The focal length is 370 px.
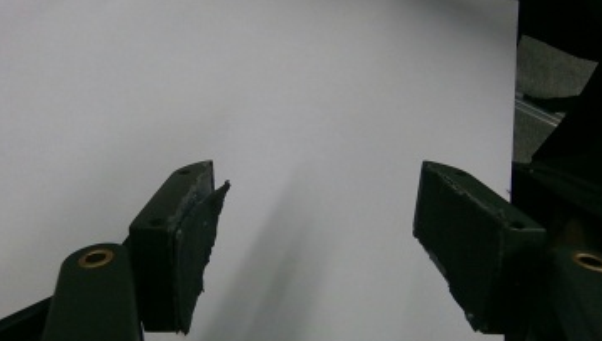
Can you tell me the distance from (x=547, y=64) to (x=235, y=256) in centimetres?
190.7

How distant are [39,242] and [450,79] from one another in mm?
274

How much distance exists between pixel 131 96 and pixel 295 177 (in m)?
0.10

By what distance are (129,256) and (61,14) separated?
224 millimetres

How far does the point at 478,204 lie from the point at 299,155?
0.445ft

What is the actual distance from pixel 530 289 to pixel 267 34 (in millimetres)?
229

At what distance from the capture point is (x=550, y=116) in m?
1.43

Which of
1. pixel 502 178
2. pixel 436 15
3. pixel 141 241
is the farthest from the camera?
pixel 436 15

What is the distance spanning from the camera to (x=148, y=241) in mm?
67

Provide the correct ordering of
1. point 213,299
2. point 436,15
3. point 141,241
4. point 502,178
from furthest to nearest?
point 436,15, point 502,178, point 213,299, point 141,241

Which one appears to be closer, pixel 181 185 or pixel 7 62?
pixel 181 185

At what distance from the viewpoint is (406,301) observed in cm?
17.6

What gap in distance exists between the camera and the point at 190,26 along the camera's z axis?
0.788 ft

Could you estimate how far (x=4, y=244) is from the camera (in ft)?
0.48

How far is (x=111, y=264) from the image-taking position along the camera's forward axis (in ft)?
0.21

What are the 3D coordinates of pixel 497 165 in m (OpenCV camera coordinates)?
(0.126, -0.003, 0.240)

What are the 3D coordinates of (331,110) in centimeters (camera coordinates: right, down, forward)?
(1.9, -3.8, 23.0)

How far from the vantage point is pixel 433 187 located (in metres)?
0.09

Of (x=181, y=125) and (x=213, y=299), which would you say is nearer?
(x=213, y=299)

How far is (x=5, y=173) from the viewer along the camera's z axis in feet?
0.53

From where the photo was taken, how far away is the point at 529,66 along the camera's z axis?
1586 mm

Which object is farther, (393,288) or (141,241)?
(393,288)

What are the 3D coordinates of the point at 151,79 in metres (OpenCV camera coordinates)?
(-0.088, -0.053, 0.209)
